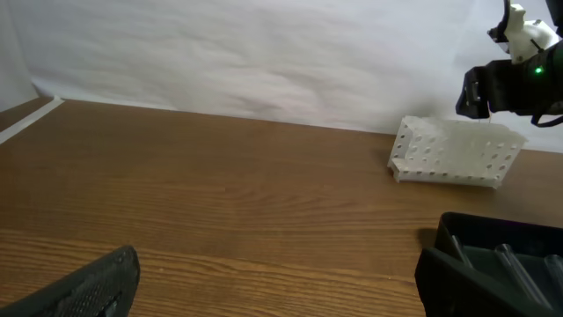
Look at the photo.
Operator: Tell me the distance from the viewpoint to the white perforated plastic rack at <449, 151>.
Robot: 44.2cm.
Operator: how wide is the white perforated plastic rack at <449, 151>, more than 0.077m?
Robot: Yes.
